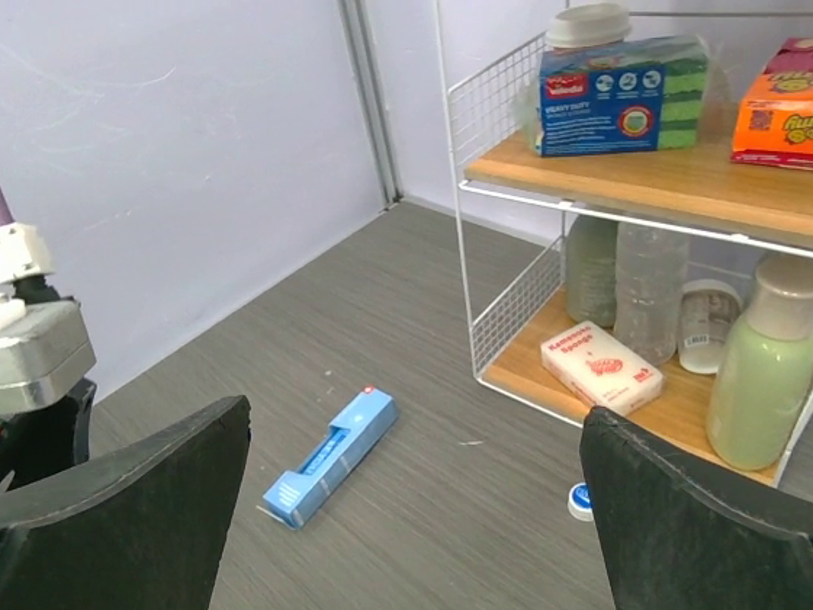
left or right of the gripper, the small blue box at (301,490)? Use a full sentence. Relative to my fingers, the small blue box at (301,490) is on my left.
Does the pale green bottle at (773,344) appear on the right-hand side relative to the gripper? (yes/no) yes
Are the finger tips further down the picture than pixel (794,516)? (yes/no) No.
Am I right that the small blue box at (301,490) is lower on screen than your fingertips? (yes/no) Yes.
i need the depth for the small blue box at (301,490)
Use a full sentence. The distance between the lens and the small blue box at (301,490) is 0.531 meters.
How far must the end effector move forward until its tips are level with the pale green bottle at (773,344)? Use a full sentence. In the gripper's forward direction, the gap from the tips to the pale green bottle at (773,344) measures 0.186 meters.
